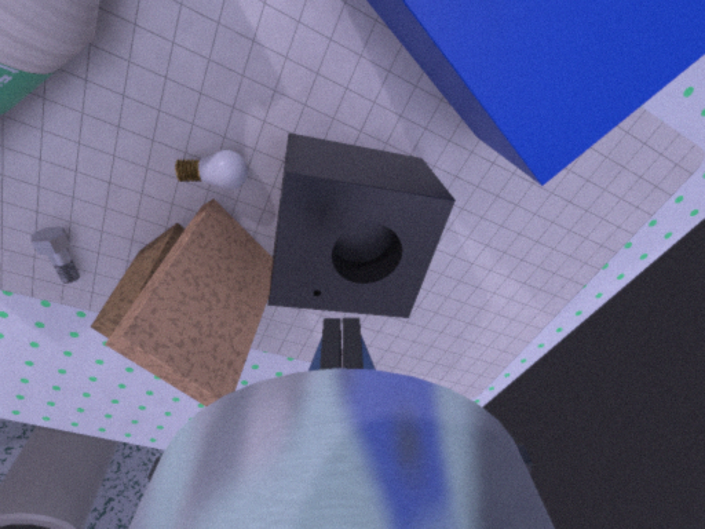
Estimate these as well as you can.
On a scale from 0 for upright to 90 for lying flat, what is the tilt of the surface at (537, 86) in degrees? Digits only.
90
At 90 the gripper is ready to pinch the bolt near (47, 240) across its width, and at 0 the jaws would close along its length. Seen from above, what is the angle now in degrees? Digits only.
89
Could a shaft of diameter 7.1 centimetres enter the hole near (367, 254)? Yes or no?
no
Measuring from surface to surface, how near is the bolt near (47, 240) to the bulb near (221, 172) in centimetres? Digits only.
7.7
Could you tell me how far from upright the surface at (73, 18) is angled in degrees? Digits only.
15
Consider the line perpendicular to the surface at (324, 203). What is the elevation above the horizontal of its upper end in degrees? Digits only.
90
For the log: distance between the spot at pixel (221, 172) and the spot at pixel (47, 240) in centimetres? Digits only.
10.6
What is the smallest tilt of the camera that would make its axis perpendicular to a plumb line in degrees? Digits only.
55
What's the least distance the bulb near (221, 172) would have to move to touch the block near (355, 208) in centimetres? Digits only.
1.8
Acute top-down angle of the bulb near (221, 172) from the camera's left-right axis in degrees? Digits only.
2
